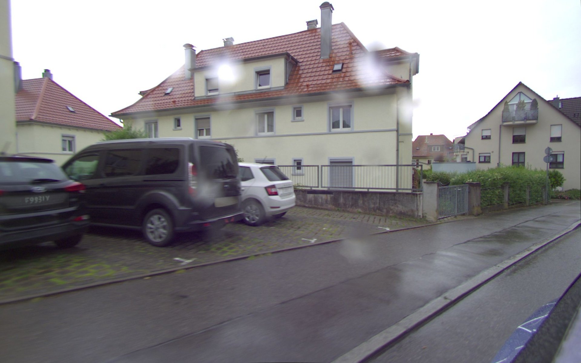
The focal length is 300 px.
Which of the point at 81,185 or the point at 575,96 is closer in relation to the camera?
the point at 81,185

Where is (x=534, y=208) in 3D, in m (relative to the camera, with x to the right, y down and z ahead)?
(11.02, 1.32, 13.34)

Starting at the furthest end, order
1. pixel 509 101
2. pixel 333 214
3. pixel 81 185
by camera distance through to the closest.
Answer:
pixel 509 101 > pixel 333 214 > pixel 81 185

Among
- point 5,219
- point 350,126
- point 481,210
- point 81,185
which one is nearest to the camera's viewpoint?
point 5,219

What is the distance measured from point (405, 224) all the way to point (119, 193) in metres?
6.96

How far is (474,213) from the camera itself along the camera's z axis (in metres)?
11.3

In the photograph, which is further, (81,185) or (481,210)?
(481,210)

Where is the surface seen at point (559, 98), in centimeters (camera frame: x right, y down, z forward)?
(3150, -881, 3467)

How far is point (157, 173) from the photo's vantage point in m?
5.14

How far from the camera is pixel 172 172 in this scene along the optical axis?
16.2 feet

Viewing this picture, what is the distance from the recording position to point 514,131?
3428 centimetres

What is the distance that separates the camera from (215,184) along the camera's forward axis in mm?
5233

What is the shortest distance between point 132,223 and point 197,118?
14151 millimetres

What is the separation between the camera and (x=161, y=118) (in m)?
19.6

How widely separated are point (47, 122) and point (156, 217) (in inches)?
976

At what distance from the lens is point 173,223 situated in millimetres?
4979

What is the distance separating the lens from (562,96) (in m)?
34.5

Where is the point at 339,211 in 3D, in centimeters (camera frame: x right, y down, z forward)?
(176, 106, 991)

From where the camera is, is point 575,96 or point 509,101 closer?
point 509,101

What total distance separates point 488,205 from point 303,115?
9069 mm

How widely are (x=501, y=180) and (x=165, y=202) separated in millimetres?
13599

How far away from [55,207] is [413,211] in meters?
9.07

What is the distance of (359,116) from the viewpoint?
1457cm
